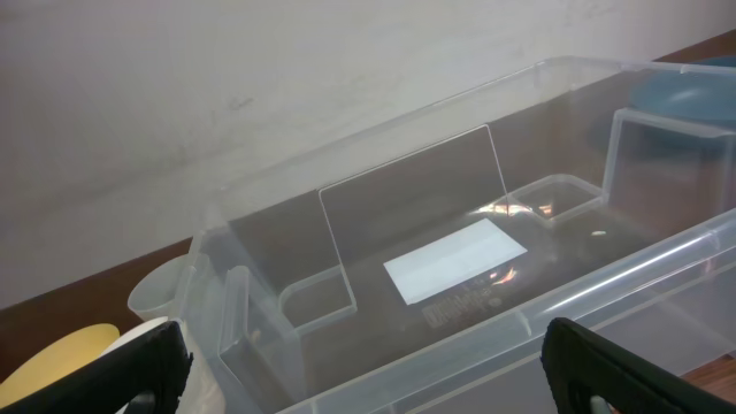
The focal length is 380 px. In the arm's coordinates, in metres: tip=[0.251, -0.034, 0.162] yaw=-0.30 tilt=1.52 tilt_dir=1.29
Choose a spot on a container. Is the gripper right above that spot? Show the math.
Container: at (505, 207)
Spot straight below the gripper: below the image
Error right in the image ≈ 0.109 m
Error up in the image ≈ 0.302 m
Image right, in the arm's axes = (cos(yaw), sin(yaw)) = (cos(-0.30), sin(-0.30)) = (0.955, -0.296)
Image up, in the arm's axes = (-sin(yaw), cos(yaw)) = (0.296, 0.955)
Move = error right · image right + error up · image up = 0.109 · (0.955, -0.296) + 0.302 · (0.296, 0.955) = (0.193, 0.256) m
New position = tip + move = (0.251, -0.034) + (0.193, 0.256) = (0.444, 0.222) m
Distance to move = √(0.193² + 0.256²) = 0.321 m
Lined up (within 0.02 m)? 0.321 ≥ 0.02, so no
